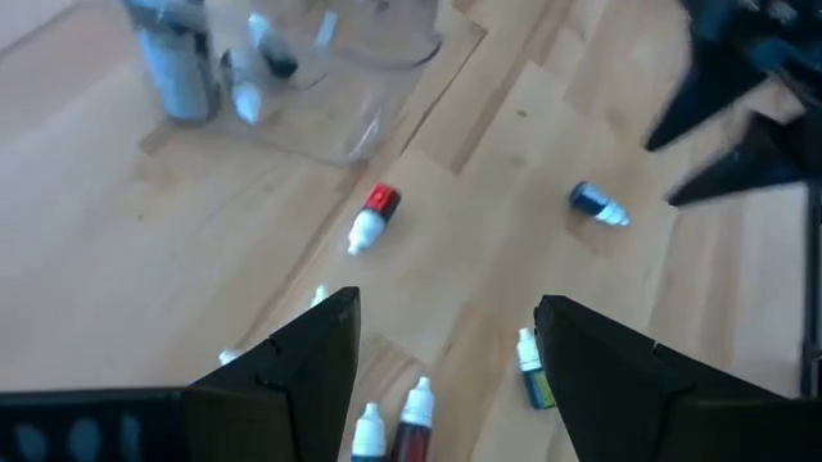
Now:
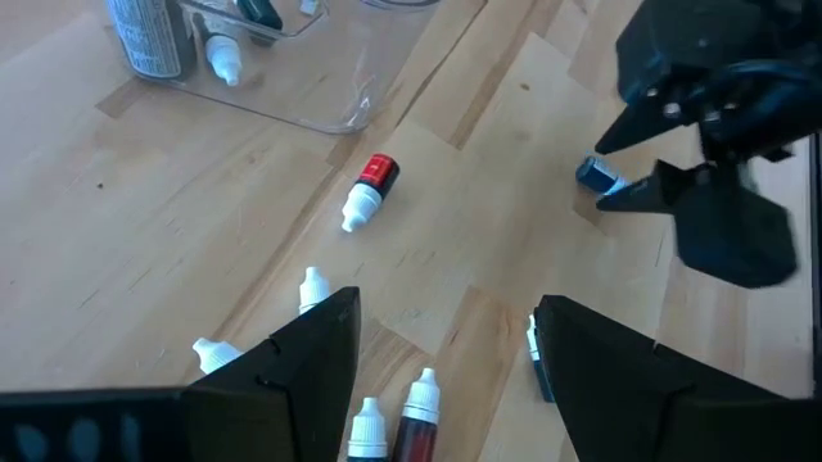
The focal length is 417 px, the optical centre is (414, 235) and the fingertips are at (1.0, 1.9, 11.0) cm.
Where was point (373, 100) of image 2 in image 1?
[378, 133]
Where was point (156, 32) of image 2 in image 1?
[187, 80]
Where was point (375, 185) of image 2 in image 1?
[379, 212]
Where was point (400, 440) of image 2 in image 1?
[397, 442]
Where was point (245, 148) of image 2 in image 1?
[265, 179]
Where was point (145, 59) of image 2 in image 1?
[177, 104]
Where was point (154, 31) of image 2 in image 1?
[186, 79]
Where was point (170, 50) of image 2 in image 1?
[199, 96]
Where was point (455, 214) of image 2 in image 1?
[452, 237]
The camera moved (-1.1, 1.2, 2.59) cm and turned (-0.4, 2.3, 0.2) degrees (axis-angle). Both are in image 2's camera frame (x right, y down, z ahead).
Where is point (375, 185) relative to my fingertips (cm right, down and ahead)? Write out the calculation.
Match in image 1: (379, 212)
Lens distortion: small
With the camera's turn undone = (379, 212) rotated by (0.4, -2.3, -0.2) degrees = (362, 209)
Disparity in y = 209 - 185 = 24 px
Pixels from centre = 209 - 235 = -26 px
Depth = (focal length * move down - pixels from centre * move ahead) / disparity = (417 * 1.2 - (-26) * 2.59) / 24 = (500.4 - (-67.34)) / 24 = 567.74 / 24 = 23.7 cm
Right of the camera = (x - centre x) * depth / focal length = (375 - 414) * 23.7 / 417 = -2.2 cm
Down from the camera = (y - centre y) * depth / focal length = (185 - 235) * 23.7 / 417 = -2.8 cm
From the fingertips = (right, down, depth) - fingertips = (-2.2, -2.8, 23.7) - (1.0, 1.9, 11.0) = (-3.2, -4.7, 12.7) cm
Is that point where the fingertips would close? no
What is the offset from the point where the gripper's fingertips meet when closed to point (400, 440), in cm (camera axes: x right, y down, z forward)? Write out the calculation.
Match in image 1: (397, 442)
Lens distortion: small
With the camera's turn undone = (397, 442) rotated by (0.4, -2.3, -0.2) degrees = (381, 439)
Disparity in x = 381 - 400 = -19 px
Pixels from centre = 381 - 414 = -33 px
Depth = (focal length * move right - pixels from centre * move ahead) / disparity = (417 * (-1.1) - (-33) * 2.59) / (-19) = (-458.7 - (-85.47)) / (-19) = -373.23 / (-19) = 19.6 cm
Right of the camera = (x - centre x) * depth / focal length = (400 - 414) * 19.6 / 417 = -0.7 cm
Down from the camera = (y - centre y) * depth / focal length = (440 - 235) * 19.6 / 417 = 9.6 cm
From the fingertips = (right, down, depth) - fingertips = (-0.7, 9.6, 19.6) - (1.0, 1.9, 11.0) = (-1.7, 7.7, 8.6) cm
Is that point where the fingertips would close? no
